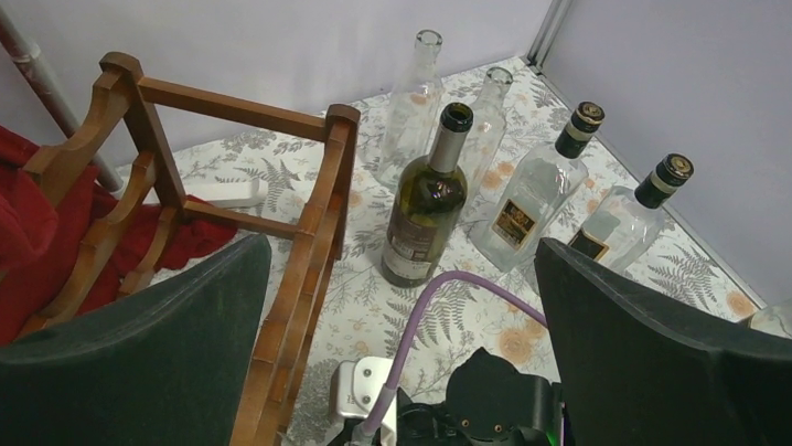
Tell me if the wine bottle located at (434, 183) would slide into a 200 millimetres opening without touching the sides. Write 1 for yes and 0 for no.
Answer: 1
